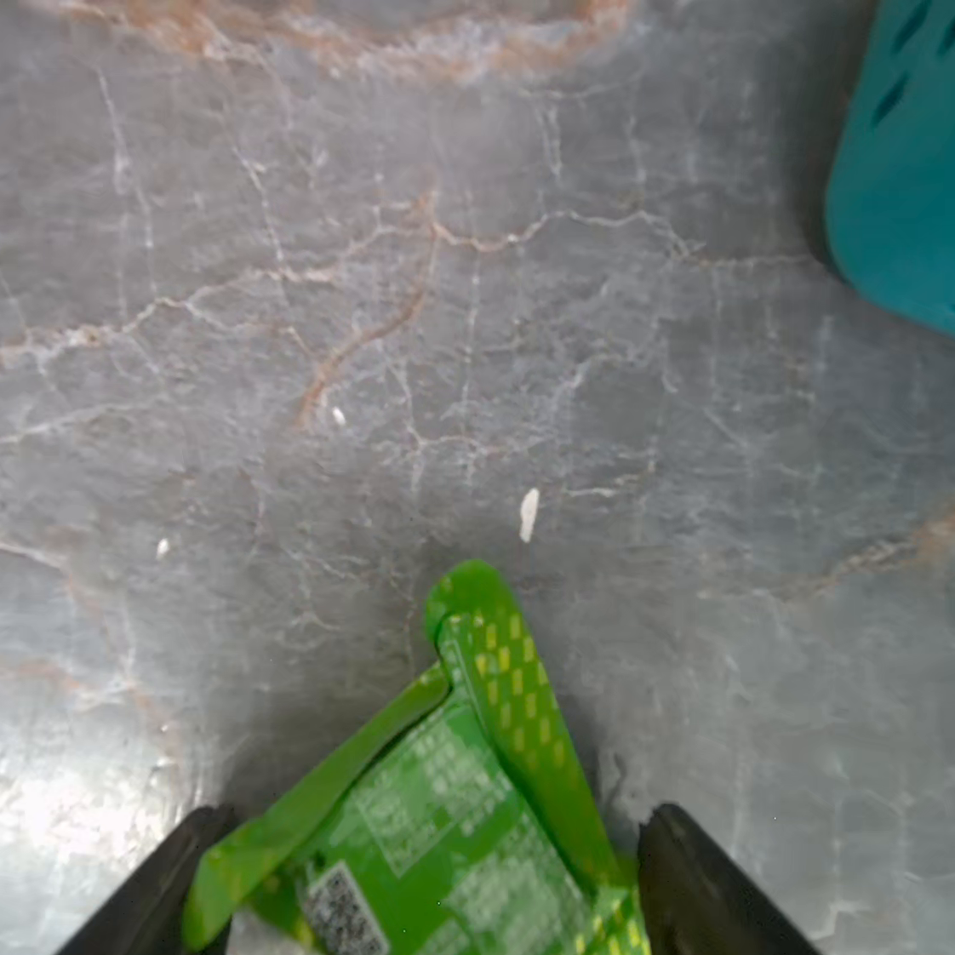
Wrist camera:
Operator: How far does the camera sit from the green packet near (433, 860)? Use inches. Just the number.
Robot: 3.3
